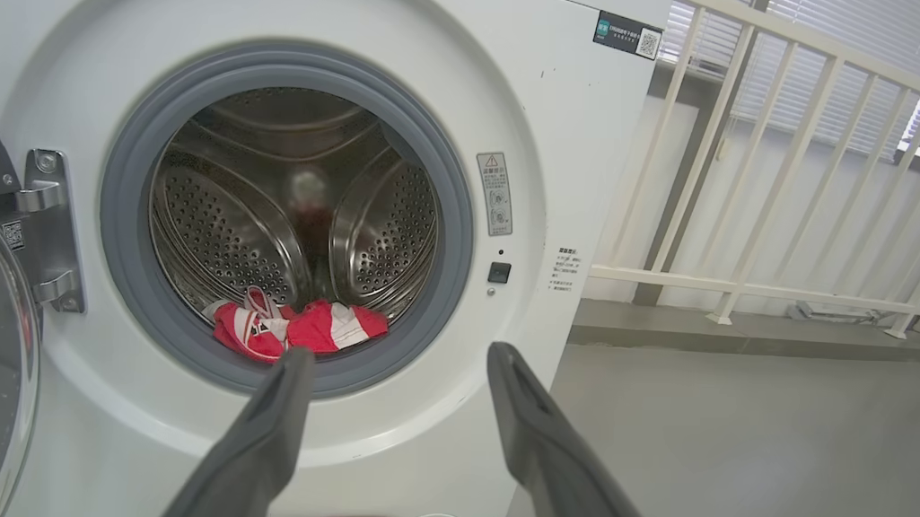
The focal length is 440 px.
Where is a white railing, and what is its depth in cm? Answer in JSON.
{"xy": [878, 283], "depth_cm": 196.3}
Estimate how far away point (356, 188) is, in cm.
75.5
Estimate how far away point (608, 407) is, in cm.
119.8
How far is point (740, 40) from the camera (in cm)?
134.8
